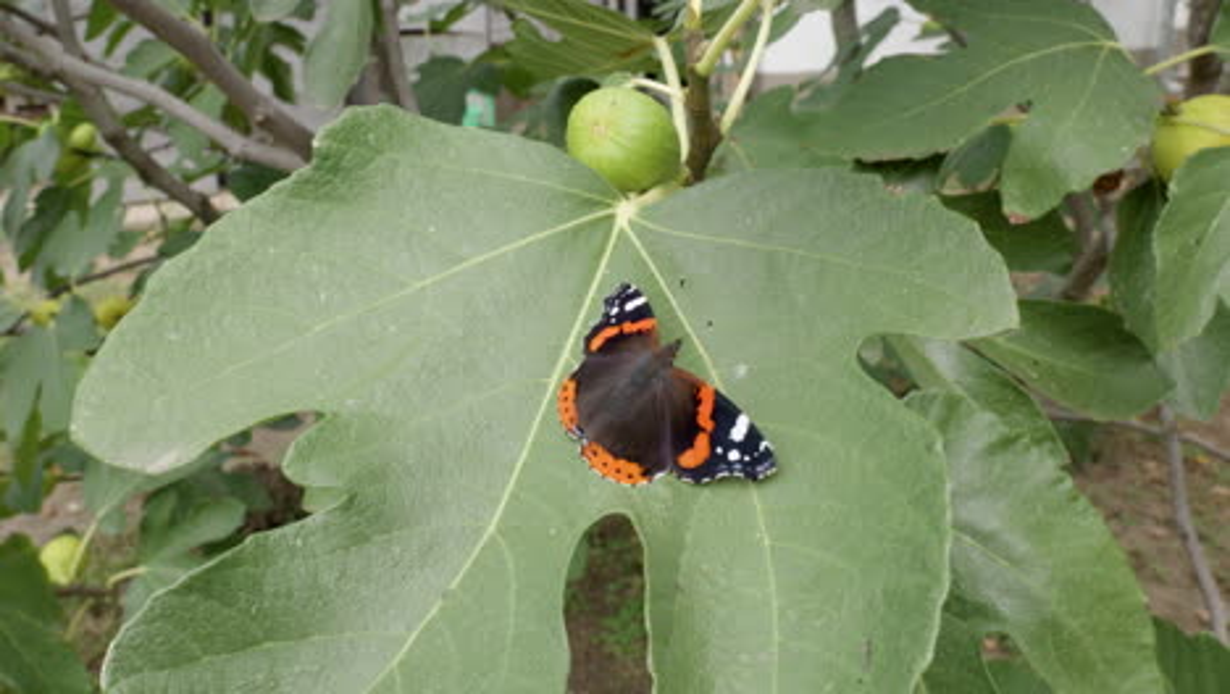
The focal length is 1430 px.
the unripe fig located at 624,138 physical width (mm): 32
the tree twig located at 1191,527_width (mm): 7
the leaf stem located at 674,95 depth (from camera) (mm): 388
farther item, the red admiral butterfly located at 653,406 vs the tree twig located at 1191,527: tree twig
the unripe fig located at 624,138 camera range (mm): 375
